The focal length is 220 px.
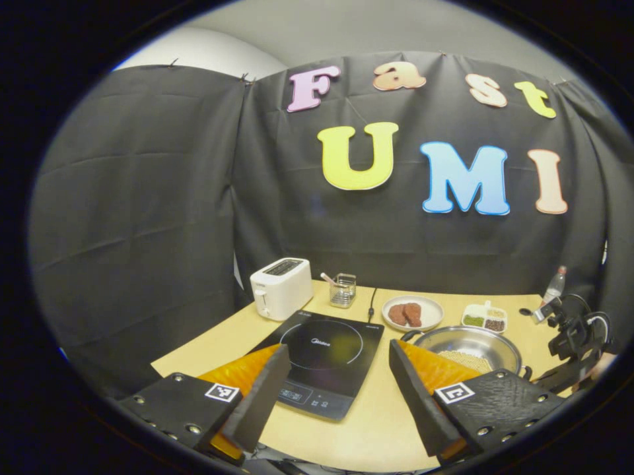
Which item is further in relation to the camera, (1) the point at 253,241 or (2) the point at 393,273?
(1) the point at 253,241

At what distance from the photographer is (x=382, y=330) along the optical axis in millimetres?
500

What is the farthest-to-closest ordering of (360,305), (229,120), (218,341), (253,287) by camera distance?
(229,120), (360,305), (253,287), (218,341)

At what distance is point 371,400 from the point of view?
296 millimetres

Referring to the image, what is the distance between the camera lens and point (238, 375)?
3.68 inches

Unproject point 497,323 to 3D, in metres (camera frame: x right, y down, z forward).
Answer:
(0.574, 0.319, 0.439)

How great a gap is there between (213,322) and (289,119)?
1.239m

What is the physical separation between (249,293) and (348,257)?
67.9cm

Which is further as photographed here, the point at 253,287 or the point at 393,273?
the point at 393,273

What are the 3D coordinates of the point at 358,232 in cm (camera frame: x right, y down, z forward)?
(17.6, -2.4, 87.7)

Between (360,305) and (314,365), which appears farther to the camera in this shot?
(360,305)

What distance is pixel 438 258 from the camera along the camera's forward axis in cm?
75.7

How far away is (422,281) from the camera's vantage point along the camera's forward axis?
31.56 inches

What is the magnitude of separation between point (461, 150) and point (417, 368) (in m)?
0.887

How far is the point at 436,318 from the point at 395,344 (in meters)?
0.584

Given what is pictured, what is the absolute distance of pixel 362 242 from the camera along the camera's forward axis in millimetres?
880

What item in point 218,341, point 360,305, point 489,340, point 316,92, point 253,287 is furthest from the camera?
point 316,92

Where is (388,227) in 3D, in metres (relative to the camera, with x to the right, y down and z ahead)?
(0.290, -0.045, 0.821)

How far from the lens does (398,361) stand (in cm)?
11.1

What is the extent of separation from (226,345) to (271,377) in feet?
1.791

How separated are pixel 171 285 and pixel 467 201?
1.351 metres

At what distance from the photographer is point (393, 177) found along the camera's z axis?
77.0cm

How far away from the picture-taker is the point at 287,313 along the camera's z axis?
25.73 inches
